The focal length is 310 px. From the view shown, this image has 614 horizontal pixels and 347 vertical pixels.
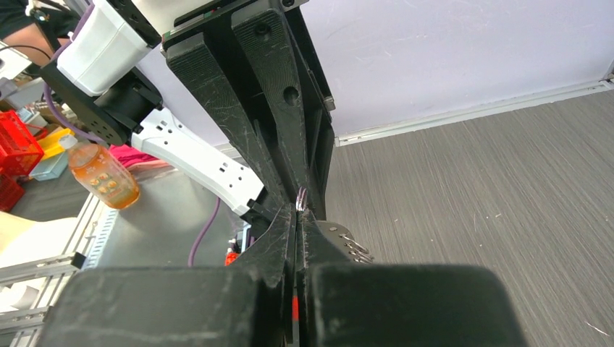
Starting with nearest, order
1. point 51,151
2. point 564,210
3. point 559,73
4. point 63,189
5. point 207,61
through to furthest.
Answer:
point 207,61
point 564,210
point 559,73
point 63,189
point 51,151

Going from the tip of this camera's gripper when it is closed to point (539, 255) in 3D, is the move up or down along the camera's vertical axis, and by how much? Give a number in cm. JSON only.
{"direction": "down", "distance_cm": 10.0}

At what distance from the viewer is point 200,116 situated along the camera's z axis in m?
0.757

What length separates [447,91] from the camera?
72.5 centimetres

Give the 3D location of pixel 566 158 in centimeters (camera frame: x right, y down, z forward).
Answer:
(47.4, -3.4, 55.7)

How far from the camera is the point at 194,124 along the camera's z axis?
776 mm

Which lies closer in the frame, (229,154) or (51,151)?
(229,154)

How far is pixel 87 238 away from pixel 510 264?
2.831 ft

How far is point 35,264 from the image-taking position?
0.684m

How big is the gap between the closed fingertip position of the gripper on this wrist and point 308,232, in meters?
0.041

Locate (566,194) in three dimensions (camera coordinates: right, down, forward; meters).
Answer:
(0.439, 0.029, 0.516)

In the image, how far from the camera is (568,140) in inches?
22.90

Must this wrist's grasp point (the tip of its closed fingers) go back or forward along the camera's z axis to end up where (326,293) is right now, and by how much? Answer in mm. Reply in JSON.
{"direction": "back", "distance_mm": 115}

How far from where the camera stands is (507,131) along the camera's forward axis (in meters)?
0.631

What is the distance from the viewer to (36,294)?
661 mm

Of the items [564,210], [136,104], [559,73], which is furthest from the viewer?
[559,73]

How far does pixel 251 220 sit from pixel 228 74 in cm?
35.8

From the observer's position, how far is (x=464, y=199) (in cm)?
55.8

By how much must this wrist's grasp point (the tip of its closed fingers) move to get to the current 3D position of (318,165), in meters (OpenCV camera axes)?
(0.012, -0.026, 0.051)

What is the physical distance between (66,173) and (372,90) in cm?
260.5

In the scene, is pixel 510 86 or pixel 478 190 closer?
pixel 478 190

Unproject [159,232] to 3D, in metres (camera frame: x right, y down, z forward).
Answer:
(-0.317, 0.122, 0.688)

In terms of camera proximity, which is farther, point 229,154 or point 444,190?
point 229,154

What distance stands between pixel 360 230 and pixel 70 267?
0.618 m

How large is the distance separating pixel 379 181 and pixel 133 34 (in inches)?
19.11

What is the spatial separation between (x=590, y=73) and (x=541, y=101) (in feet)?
0.525

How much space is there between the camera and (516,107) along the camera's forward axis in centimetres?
66.9
